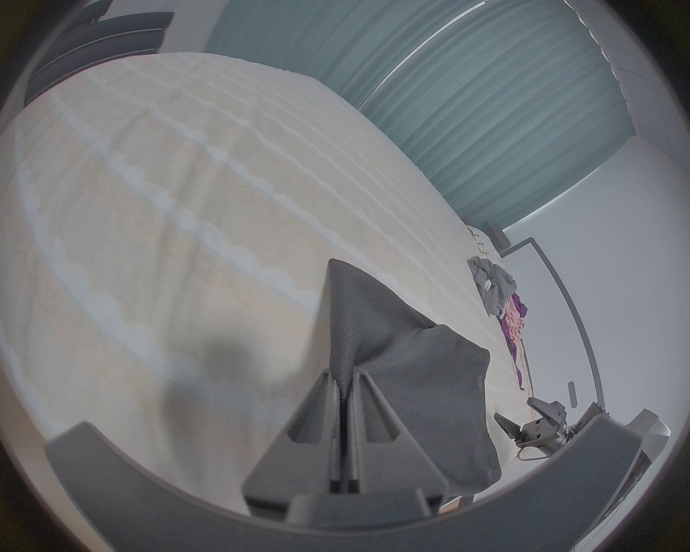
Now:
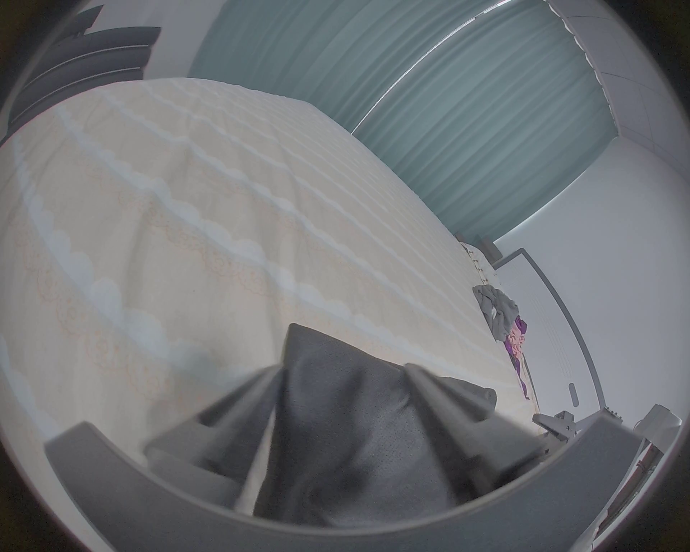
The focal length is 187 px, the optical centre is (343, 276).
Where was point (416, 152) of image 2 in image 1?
[423, 131]
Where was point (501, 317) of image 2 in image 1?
[495, 289]
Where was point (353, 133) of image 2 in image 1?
[359, 109]
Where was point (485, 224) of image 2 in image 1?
[494, 210]
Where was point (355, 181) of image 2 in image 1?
[335, 132]
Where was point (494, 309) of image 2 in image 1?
[488, 282]
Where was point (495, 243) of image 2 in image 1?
[504, 231]
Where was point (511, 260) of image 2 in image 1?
[519, 249]
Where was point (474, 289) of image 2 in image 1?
[470, 260]
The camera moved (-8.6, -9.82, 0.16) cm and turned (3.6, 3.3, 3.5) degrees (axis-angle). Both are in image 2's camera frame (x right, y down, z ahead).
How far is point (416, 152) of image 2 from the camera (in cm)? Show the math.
In image 1: (423, 131)
Lens distortion: too large to triangulate
Depth ≈ 119.0 cm
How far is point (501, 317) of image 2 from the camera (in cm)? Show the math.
In image 1: (495, 289)
Lens distortion: too large to triangulate
Depth ≈ 53.0 cm
